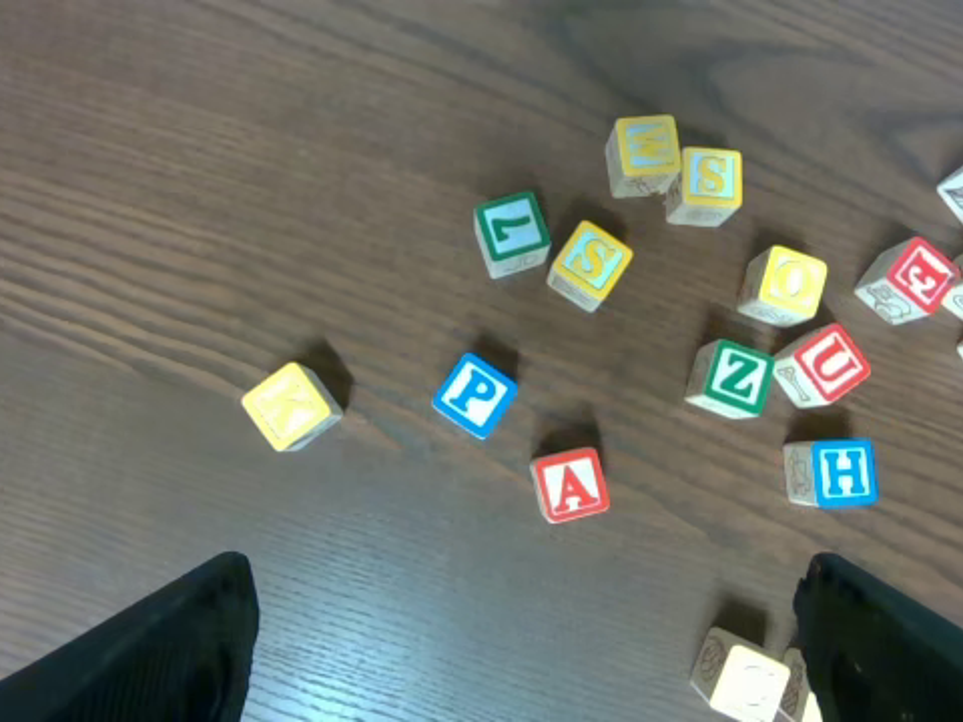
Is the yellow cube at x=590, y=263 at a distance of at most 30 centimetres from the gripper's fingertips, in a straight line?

yes

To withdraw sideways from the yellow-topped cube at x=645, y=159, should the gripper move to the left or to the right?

left

